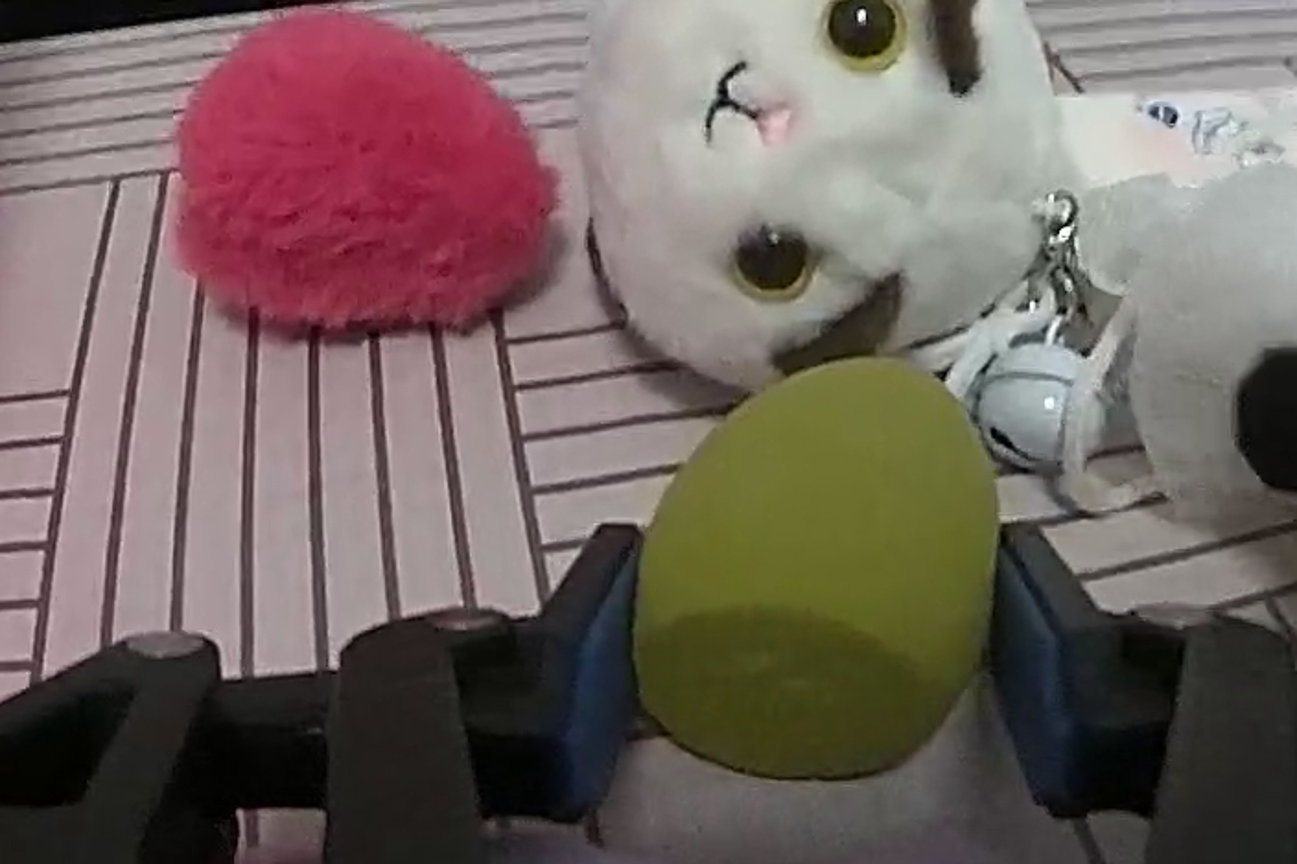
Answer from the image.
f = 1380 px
The green egg-shaped makeup sponge at (817, 564) width? Answer in a sentence.
The breadth of the green egg-shaped makeup sponge at (817, 564) is about 3.6 cm.
The green egg-shaped makeup sponge at (817, 564) and the red fluffy ball at (356, 183): which one is nearer to the camera? Answer in a sentence.
Depth-wise, of the green egg-shaped makeup sponge at (817, 564) and the red fluffy ball at (356, 183), the nearer is the green egg-shaped makeup sponge.
Compute the norm of the vector from the red fluffy ball at (356, 183) to the green egg-shaped makeup sponge at (817, 564). Answer in a sentence.
From the red fluffy ball at (356, 183) to the green egg-shaped makeup sponge at (817, 564) it is 10.4 cm.
